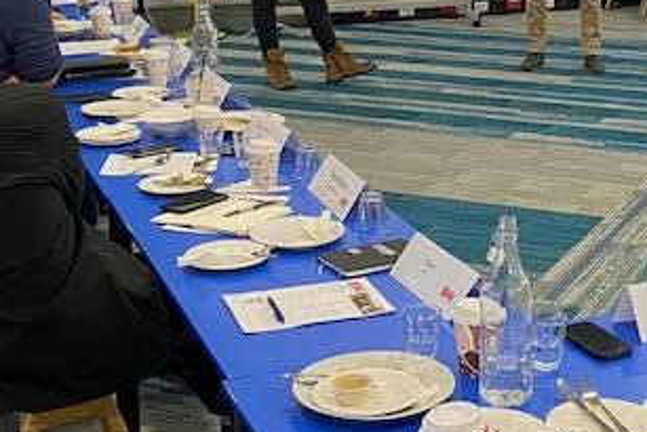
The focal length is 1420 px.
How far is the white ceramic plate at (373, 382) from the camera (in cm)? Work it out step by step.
Endpoints: (291, 386), (455, 386)
Real size ≈ 25.9 cm
Size in pixels = 455 - 291 = 164 px
Distance from the camera = focal length * real size / size in pixels = 1420 * 25.9 / 164 = 224.3 cm
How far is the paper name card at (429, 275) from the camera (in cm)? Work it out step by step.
Endpoints: (402, 249), (468, 295)
Real size ≈ 14.9 cm
Size in pixels = sqrt((468 - 402)^2 + (295 - 249)^2) = 80 px
Distance from the camera = focal length * real size / size in pixels = 1420 * 14.9 / 80 = 264.5 cm
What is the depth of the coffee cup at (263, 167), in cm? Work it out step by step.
Endpoints: (263, 138), (263, 190)
Real size ≈ 12.4 cm
Size in pixels = 190 - 138 = 52 px
Distance from the camera = focal length * real size / size in pixels = 1420 * 12.4 / 52 = 338.6 cm
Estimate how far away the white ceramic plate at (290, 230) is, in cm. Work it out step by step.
Endpoints: (248, 232), (344, 232)
Real size ≈ 20.1 cm
Size in pixels = 344 - 248 = 96 px
Distance from the camera = focal length * real size / size in pixels = 1420 * 20.1 / 96 = 297.3 cm
